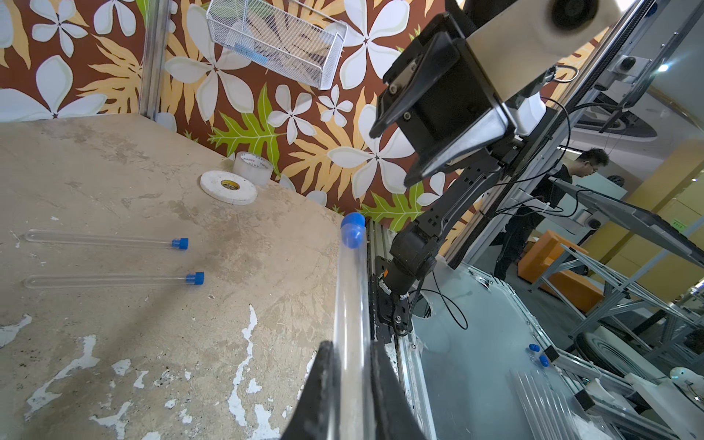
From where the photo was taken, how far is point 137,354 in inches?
10.00

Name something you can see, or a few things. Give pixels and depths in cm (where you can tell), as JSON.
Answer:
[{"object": "flat white tape roll", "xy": [228, 186], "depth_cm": 58.0}, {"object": "blue stopper", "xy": [182, 245], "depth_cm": 37.7}, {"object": "clear test tube", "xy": [351, 305]}]

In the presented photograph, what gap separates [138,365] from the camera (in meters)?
0.247

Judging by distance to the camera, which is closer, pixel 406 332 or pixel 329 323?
pixel 329 323

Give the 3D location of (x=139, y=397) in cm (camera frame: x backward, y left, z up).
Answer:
(-22.9, 19.6, -15.7)

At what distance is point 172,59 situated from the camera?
678 millimetres

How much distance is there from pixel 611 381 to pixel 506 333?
0.292 meters

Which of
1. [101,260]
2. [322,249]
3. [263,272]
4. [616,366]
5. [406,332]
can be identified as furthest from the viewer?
[616,366]

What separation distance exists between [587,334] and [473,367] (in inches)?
51.72

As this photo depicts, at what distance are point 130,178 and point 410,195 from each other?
67.4 centimetres

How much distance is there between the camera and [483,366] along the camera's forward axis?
49.4 centimetres

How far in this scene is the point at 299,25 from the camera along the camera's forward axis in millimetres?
617

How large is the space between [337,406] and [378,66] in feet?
2.346

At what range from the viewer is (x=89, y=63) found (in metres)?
0.534

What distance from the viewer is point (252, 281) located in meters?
0.397

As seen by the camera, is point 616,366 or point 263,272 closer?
point 263,272

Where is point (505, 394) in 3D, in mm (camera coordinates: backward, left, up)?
(-459, -287, -309)

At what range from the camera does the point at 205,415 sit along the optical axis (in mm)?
242
